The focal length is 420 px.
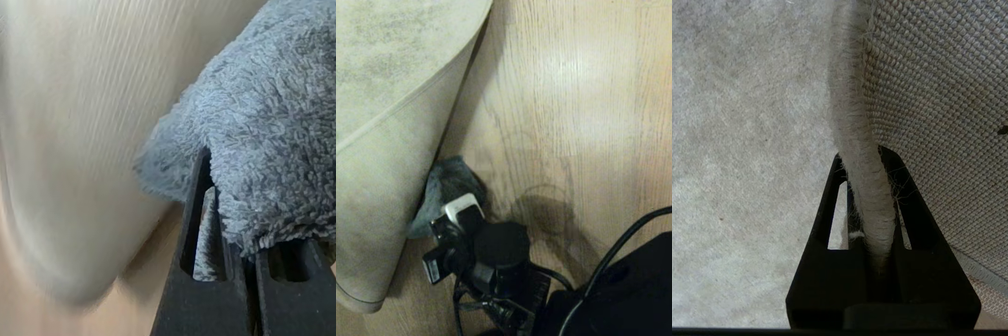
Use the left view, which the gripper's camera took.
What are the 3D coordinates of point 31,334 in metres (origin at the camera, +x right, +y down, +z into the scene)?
(-0.229, 0.282, 0.714)

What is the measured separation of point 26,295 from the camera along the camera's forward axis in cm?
69.7

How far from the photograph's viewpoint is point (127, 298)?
0.459 meters

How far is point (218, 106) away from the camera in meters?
0.100

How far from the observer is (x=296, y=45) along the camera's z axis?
0.334 ft

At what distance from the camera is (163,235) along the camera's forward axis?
0.390 meters

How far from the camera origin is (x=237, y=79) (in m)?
0.102

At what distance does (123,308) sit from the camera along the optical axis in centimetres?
47.1

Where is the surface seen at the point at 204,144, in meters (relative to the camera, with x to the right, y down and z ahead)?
(0.009, -0.006, 0.103)

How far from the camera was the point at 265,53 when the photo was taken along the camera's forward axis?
102 mm

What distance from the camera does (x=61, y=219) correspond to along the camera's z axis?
12.65 inches

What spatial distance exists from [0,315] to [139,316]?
489mm

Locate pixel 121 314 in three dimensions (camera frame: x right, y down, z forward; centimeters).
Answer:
(-5.3, 16.9, 47.8)
